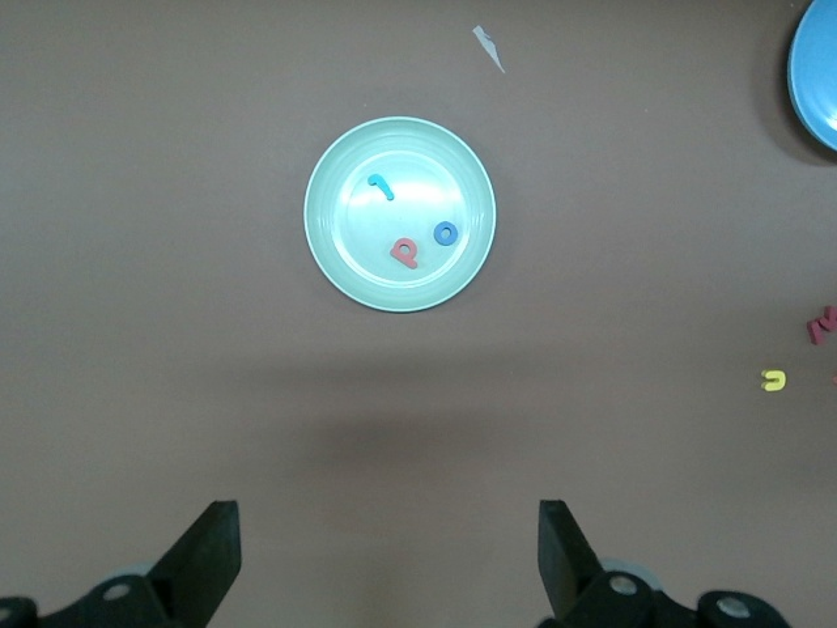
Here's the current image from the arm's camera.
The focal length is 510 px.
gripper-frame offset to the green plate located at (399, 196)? Left: 15 mm, up: 159 mm, forward: 390 mm
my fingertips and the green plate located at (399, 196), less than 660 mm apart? Yep
